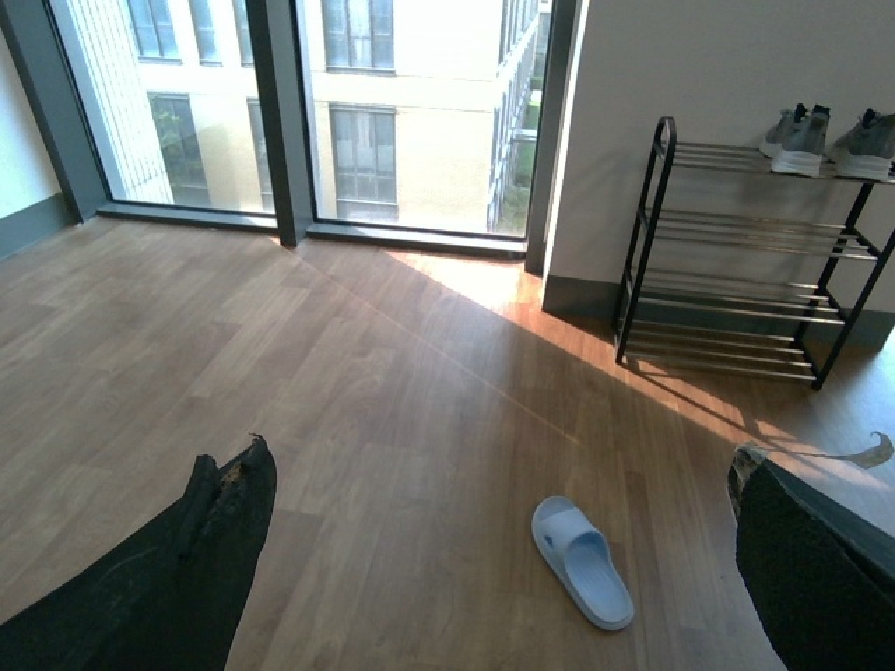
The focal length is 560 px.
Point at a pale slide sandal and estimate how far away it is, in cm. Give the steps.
Pixel: (569, 544)
Opposite edges: (543, 502), (627, 624)
Size in the image = sqrt((627 - 543)^2 + (624 - 502)^2) = 148 px
Physical size ≈ 22.7 cm
Distance from the camera = focal length * physical size / size in the image = 560 * 22.7 / 148 = 85.9 cm
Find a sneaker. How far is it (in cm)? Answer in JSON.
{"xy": [800, 154], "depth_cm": 108.8}
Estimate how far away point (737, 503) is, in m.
0.097
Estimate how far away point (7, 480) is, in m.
0.994
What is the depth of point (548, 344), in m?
1.384
